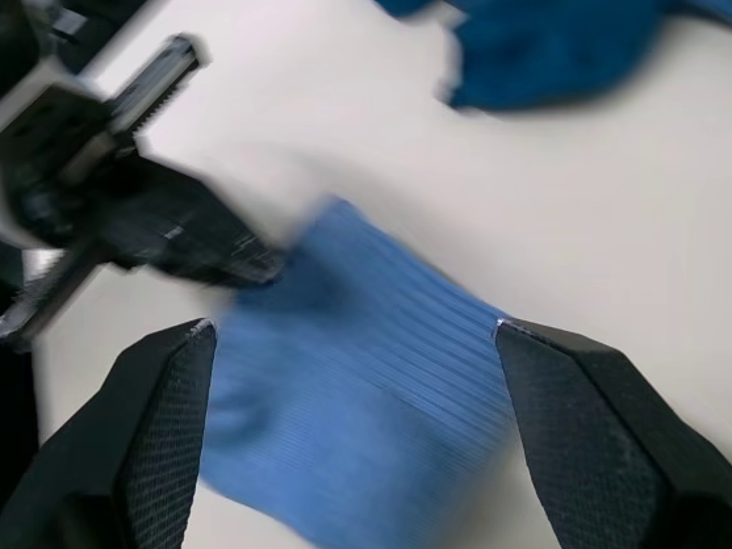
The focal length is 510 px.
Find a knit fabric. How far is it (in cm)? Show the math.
Pixel: (360, 414)
Endpoints: (271, 515), (441, 275)
Size in pixels = √((441 − 271)² + (515 − 275)²) = 294 px
True size ≈ 9.2 cm
Depth = focal length × true size ÷ size in pixels = 510 × 9.2 ÷ 294 = 16.0 cm
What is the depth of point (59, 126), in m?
0.164
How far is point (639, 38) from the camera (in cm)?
18.1
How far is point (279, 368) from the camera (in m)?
0.179
